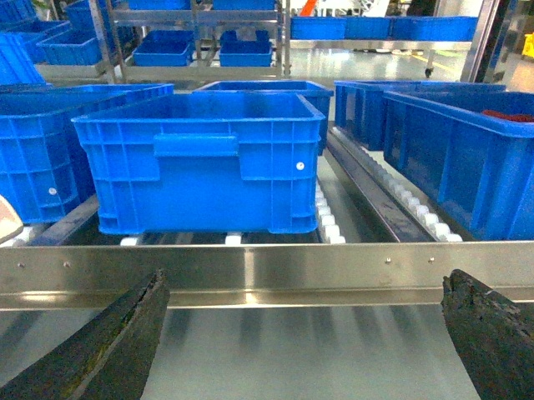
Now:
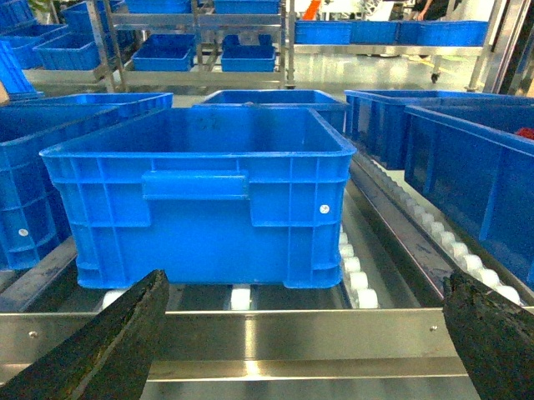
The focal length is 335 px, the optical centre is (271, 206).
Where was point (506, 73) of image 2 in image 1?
[480, 67]
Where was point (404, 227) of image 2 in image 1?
[375, 192]
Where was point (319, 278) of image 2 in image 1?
[297, 225]
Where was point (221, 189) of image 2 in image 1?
[216, 147]
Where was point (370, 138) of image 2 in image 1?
[356, 124]
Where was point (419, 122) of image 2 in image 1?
[394, 106]
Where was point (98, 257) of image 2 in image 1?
[117, 208]
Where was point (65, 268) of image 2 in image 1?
[89, 219]
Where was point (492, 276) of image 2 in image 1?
[445, 228]
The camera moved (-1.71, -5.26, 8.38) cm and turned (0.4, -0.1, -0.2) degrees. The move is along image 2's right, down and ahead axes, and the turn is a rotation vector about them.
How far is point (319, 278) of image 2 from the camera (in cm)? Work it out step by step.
Same point in image 1: (297, 225)
Lens distortion: small
With the camera's turn undone = (297, 225) rotated by (-0.4, 0.1, 0.2) degrees = (298, 227)
Parallax in y = 227 - 278 = -51 px
Pixels from centre = 227 - 206 = 21 px
Depth = (focal length * move down - pixels from centre * move ahead) / parallax = (335 * (-5.26) - 21 * 8.38) / (-51) = (-1762.1 - 175.98) / (-51) = -1938.08 / (-51) = 38.0 cm
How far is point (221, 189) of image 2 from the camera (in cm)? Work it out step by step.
Same point in image 1: (216, 147)
Lens distortion: small
With the camera's turn undone = (216, 147) rotated by (-0.4, 0.1, 0.2) degrees = (217, 149)
Parallax in y = 149 - 189 = -40 px
Pixels from centre = 149 - 206 = -57 px
Depth = (focal length * move down - pixels from centre * move ahead) / parallax = (335 * (-5.26) - (-57) * 8.38) / (-40) = (-1762.1 - (-477.66)) / (-40) = -1284.44 / (-40) = 32.1 cm
